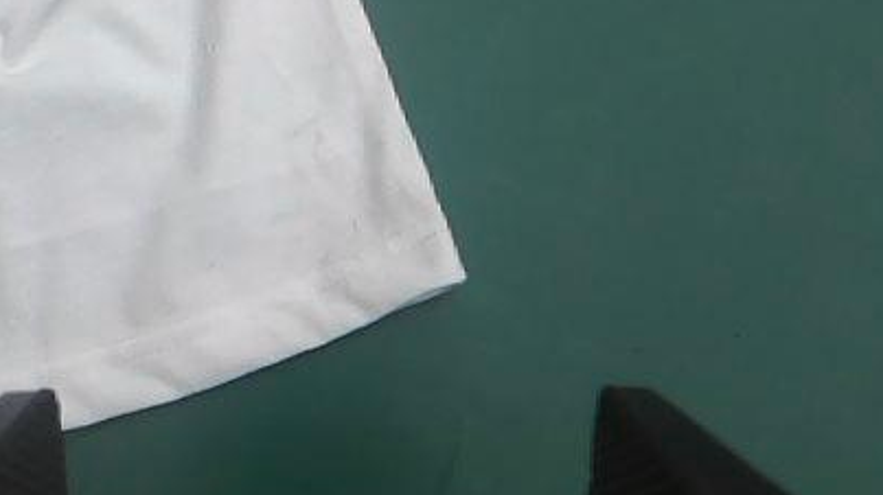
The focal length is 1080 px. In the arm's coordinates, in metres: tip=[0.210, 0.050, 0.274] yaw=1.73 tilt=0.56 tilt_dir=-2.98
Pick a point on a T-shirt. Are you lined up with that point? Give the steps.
T-shirt: at (1, 95)
Spot straight below the gripper: (309, 427)
Error right in the image ≈ -0.095 m
Error up in the image ≈ 0.096 m
Image right, in the arm's axes = (cos(yaw), sin(yaw)) = (cos(1.73), sin(1.73)) = (-0.159, 0.987)
Image up, in the arm's axes = (-sin(yaw), cos(yaw)) = (-0.987, -0.159)
Move = error right × image right + error up × image up = -0.095 × (-0.159, 0.987) + 0.096 × (-0.987, -0.159) = (-0.080, -0.109) m
Target = tip + move = (0.210, 0.050) + (-0.080, -0.109) = (0.130, -0.059) m
Length of the move = √((-0.080)² + (-0.109)²) = 0.135 m
Lined up (within 0.02 m)? 0.135 ≥ 0.02, so no
